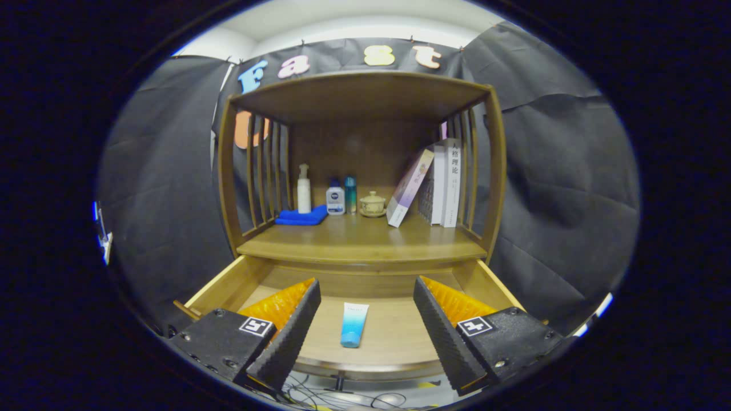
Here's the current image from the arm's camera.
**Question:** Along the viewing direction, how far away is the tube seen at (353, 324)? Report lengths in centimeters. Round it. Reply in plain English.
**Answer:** From the viewpoint of this photo, the tube seen at (353, 324) is 25 centimeters away.

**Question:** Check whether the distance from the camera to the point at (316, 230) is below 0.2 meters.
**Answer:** no

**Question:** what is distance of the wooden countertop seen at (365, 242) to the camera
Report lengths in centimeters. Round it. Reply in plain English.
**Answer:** The wooden countertop seen at (365, 242) lies at roughly 38 centimeters from the camera.

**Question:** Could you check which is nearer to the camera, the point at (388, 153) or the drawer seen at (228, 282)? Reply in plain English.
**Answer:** Measured from the camera, the closer of the point at (388, 153) and the drawer seen at (228, 282) is the drawer seen at (228, 282).

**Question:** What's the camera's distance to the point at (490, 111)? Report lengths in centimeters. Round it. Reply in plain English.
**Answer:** Looking through the camera, the point at (490, 111) is about 25 centimeters away.

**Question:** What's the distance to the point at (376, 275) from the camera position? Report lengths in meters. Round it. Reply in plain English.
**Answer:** In this image, the depth of the point at (376, 275) is roughly 0.41 meters.

